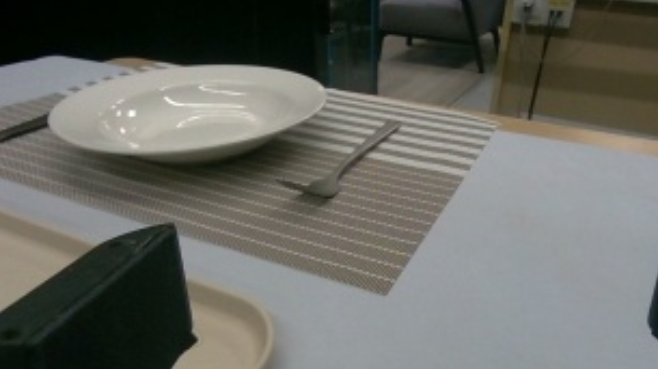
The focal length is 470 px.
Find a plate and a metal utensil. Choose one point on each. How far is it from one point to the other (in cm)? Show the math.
Plate: at (182, 113), depth ≈ 43.3 cm
Metal utensil: at (31, 124), depth ≈ 42.6 cm
Offset across the image ≈ 13.7 cm
Depth offset = 43.3 - 42.6 = 0.7 cm
Distance = √(offset across the image² + depth offset²) = √(13.7² + 0.7²) = 13.7 cm
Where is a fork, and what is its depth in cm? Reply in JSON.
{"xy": [324, 188], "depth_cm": 33.5}
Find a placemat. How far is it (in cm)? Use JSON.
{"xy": [346, 238], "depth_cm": 28.8}
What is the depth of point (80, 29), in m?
1.046
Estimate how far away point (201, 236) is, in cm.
28.7
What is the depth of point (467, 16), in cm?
297.0
